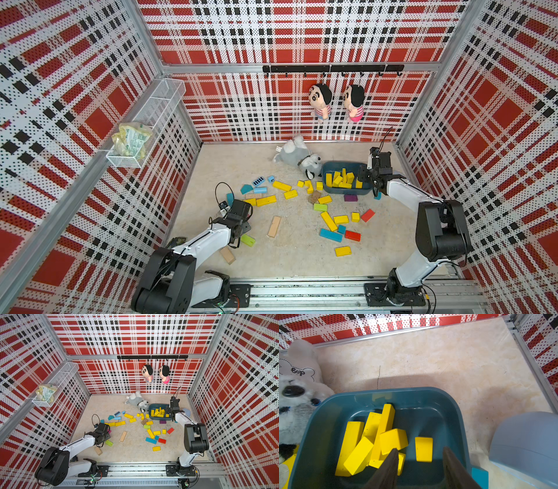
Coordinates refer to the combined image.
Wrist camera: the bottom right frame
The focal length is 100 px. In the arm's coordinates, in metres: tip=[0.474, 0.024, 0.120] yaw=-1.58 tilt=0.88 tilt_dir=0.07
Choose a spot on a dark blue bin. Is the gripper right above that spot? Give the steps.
Dark blue bin: pixel (399, 390)
Going straight down, the gripper lands at: (423, 451)
Offset right in the picture ~ -0.037 m
Offset up in the picture ~ 0.086 m
Picture right, in the arm's axes = (cos(yaw), sin(yaw)) = (cos(-1.58), sin(-1.58)) = (-0.009, -1.000)
Picture up, in the arm's axes = (-sin(yaw), cos(yaw)) = (1.000, -0.009)
Move = offset right * picture right + offset up * picture up = -0.037 * (-0.009, -1.000) + 0.086 * (1.000, -0.009) = (0.086, 0.036) m
Target = tip + move = (0.474, 0.024) + (0.086, 0.036) = (0.560, 0.060) m
Length of the move = sqrt(0.086**2 + 0.036**2) = 0.093 m
Lined up (within 0.02 m)? 0.093 >= 0.02, so no
